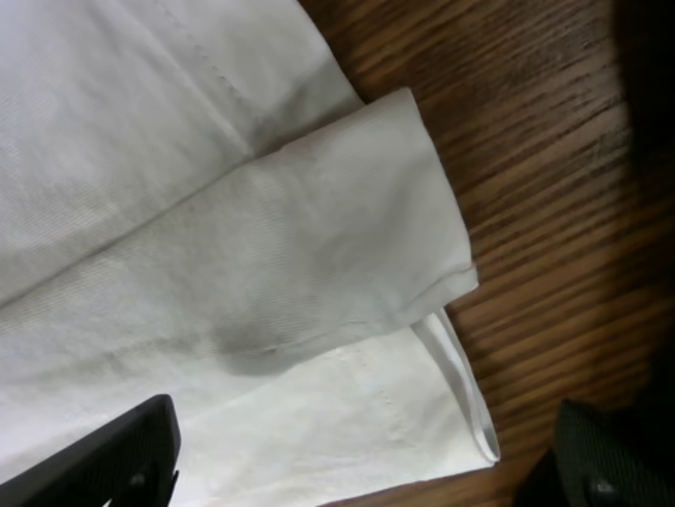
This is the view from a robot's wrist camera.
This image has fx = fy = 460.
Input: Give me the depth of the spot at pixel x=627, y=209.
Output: ~103 millimeters
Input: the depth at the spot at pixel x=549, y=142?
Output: ~96 millimeters
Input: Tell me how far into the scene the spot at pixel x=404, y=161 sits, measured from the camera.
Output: ~86 millimeters
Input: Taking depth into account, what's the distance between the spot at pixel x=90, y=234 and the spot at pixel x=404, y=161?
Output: ~78 millimeters
